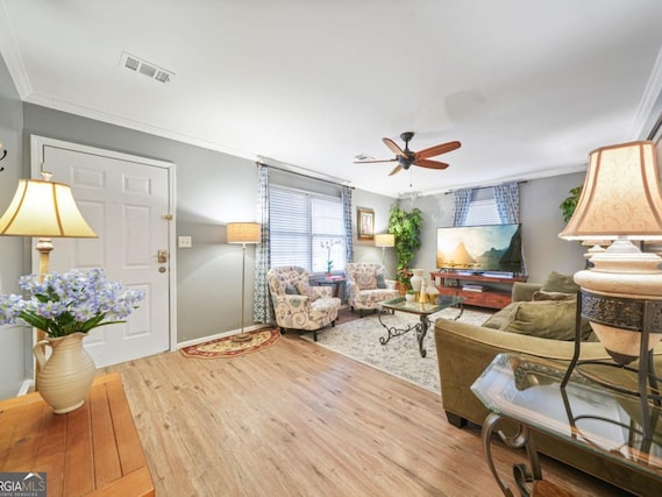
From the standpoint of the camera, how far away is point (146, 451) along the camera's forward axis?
1.60 metres

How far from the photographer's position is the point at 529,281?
454 centimetres

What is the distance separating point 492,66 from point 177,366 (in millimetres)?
3697

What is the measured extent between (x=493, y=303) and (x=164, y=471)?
476cm

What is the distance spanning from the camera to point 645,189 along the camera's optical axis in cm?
75

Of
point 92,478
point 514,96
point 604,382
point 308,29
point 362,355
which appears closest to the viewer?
point 92,478

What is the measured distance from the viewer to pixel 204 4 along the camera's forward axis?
4.87 ft

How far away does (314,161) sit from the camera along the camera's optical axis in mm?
4013

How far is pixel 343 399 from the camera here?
6.74 feet

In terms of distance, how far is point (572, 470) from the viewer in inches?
52.1

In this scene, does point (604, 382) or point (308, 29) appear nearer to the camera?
point (604, 382)

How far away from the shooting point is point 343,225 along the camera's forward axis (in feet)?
16.6

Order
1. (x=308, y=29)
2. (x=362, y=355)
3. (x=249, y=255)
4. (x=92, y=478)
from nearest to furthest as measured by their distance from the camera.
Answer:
(x=92, y=478) → (x=308, y=29) → (x=362, y=355) → (x=249, y=255)

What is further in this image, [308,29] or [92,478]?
[308,29]

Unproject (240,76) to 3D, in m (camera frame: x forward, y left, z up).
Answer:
(2.08, 0.67, 1.30)

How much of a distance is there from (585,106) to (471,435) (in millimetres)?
2967

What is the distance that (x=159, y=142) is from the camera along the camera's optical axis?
9.99 feet

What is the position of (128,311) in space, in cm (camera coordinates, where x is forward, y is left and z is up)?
(102, 73, -23)

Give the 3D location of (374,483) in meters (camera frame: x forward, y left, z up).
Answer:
(1.33, -0.22, -1.17)

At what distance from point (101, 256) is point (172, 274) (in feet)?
2.04

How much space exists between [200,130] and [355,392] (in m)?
3.08

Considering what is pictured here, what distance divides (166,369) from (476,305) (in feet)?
15.5

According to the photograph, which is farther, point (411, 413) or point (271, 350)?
point (271, 350)
